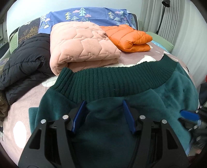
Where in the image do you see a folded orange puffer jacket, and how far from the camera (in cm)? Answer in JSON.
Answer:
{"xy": [129, 37], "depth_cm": 29.1}

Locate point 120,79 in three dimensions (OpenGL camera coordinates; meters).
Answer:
(0.029, 0.007, -0.139)

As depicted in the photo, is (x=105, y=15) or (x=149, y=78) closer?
(x=149, y=78)

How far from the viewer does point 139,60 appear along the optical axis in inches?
11.78

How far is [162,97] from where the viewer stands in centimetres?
14.5

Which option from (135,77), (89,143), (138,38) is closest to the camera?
(89,143)

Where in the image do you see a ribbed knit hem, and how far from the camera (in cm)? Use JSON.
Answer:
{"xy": [116, 80], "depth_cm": 13.6}

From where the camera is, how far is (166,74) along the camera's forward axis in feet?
0.59

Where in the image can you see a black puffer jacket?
(24, 62)

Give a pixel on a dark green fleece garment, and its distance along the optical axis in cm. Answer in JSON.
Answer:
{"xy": [168, 98], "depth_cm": 14.3}

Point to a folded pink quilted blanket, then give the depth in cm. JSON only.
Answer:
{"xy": [83, 45], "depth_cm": 17.3}

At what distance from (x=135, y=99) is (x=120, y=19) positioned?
1.23 metres

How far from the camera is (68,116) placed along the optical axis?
7.3 centimetres

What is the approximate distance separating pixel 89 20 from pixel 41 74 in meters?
1.01

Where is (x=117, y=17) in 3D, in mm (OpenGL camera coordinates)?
(185, 943, -858)

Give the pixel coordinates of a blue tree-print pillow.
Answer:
(90,14)

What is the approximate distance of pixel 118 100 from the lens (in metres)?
0.13

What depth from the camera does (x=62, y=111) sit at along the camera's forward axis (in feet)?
0.34

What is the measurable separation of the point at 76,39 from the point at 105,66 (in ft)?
0.40

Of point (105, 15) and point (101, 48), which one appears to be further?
point (105, 15)

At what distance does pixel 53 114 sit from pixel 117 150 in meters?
0.10

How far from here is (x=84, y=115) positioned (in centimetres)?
10.5

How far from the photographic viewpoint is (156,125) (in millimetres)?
61
